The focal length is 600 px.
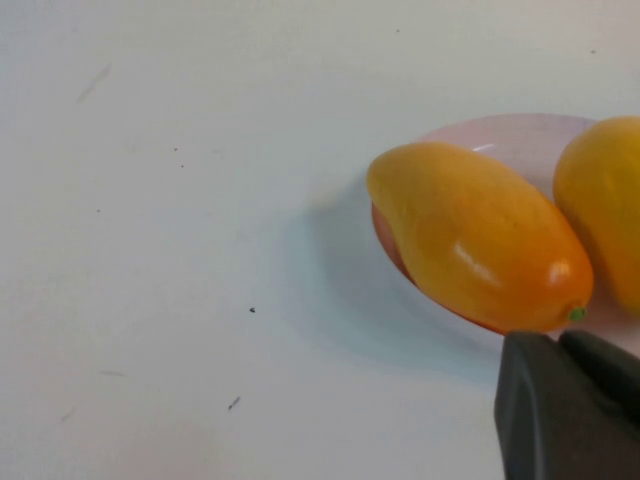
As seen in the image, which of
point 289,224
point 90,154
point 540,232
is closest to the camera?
point 540,232

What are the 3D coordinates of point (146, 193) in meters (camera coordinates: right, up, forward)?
(-0.098, 0.035, 0.350)

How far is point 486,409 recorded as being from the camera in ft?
0.803

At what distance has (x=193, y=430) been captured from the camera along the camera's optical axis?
240mm

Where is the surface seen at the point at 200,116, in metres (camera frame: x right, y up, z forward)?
(-0.078, 0.092, 0.409)

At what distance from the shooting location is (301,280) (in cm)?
29.8

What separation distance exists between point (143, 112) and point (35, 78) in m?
0.104

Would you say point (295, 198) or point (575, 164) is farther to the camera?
point (295, 198)

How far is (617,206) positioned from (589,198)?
0.016m

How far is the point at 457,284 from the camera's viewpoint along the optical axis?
0.238 meters

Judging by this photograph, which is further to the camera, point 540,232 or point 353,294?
point 353,294

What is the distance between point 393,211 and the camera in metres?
0.270

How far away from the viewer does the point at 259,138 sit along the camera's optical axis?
388 millimetres

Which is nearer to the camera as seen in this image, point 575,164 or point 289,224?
point 575,164

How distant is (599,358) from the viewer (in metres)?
0.098

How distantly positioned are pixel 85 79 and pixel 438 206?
1.044ft

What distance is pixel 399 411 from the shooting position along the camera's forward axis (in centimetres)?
24.4

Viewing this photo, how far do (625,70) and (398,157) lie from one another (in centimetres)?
25.8

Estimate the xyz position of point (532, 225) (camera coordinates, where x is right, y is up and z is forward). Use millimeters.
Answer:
(82, 11, 231)

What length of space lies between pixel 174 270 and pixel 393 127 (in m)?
0.176

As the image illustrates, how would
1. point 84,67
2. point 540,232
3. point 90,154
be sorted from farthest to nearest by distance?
point 84,67 → point 90,154 → point 540,232

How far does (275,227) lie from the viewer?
326mm

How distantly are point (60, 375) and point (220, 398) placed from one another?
2.79 inches
